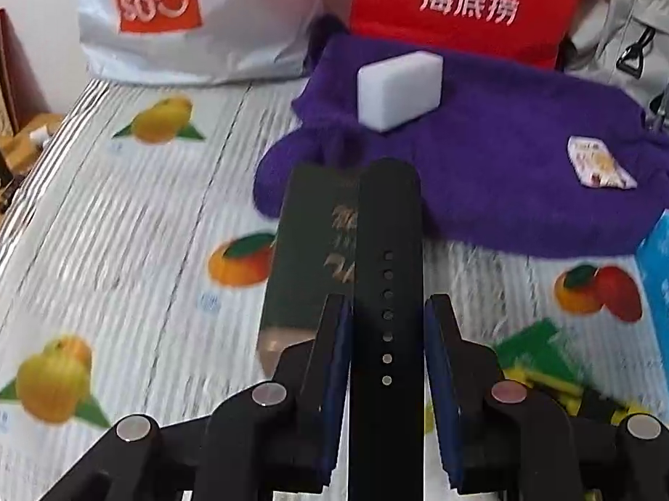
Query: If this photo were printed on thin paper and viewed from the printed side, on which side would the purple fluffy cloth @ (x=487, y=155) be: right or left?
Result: Right
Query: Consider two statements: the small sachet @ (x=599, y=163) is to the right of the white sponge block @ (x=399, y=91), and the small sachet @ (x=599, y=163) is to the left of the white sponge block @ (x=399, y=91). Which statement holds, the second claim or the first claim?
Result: The first claim
